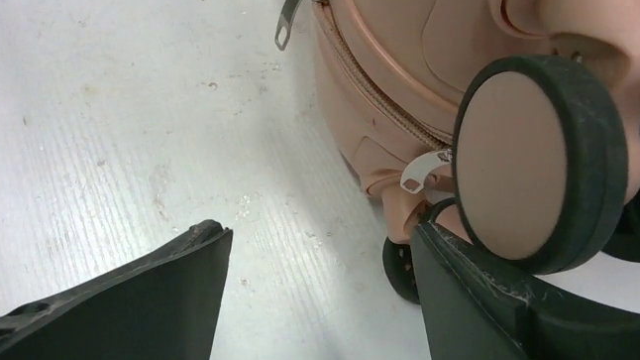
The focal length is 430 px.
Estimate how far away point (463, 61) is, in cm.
14.4
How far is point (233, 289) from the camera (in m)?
0.250
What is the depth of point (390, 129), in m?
0.189
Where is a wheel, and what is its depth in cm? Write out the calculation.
Position in the image: (539, 136)
Edges: (539, 56), (539, 273)
Apparent size = 273 - 56 = 217 px
Actual size ≈ 4.9 cm
Distance from the camera = focal length × actual size / apparent size = 430 × 4.9 / 217 = 9.7 cm
